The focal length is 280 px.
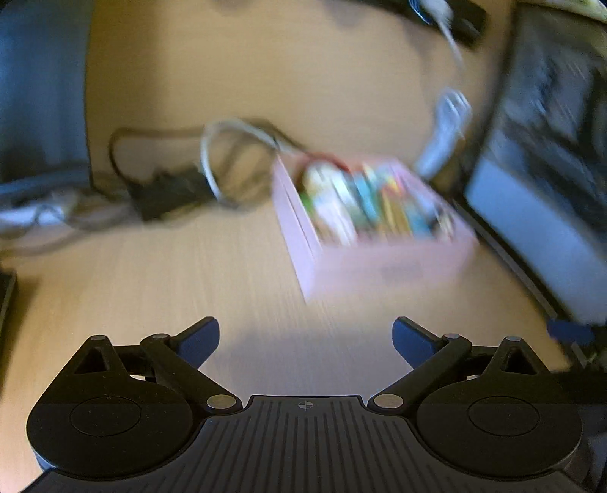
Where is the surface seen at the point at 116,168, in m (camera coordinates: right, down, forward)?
(-0.279, -0.122, 0.340)

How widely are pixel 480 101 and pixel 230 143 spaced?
45.7 centimetres

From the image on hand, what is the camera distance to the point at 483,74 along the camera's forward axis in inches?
14.64

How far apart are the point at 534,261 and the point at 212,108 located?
49.6cm

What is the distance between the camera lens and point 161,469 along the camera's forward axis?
36mm

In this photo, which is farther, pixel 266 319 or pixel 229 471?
pixel 266 319

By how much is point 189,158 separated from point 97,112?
0.162 meters

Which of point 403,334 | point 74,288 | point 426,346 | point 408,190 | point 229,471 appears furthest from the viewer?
point 408,190

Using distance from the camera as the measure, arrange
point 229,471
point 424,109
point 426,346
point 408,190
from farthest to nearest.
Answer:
point 424,109 → point 408,190 → point 426,346 → point 229,471

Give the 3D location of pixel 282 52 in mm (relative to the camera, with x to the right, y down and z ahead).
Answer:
(-30, -263, 311)

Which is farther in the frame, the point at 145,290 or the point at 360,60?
the point at 360,60

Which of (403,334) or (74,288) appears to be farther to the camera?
(74,288)

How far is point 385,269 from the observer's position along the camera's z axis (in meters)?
0.277

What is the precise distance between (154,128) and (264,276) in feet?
0.856

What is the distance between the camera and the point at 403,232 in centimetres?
27.1

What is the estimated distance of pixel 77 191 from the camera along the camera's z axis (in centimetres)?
31.1

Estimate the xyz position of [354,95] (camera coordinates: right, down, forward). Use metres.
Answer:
(0.073, -0.231, 0.374)

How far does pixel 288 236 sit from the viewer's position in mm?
319

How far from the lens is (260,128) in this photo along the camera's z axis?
37.0 cm

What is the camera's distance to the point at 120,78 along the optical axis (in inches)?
10.42

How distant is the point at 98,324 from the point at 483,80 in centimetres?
66.7

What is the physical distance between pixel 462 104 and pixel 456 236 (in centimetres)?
24.8

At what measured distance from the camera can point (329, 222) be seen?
260 millimetres
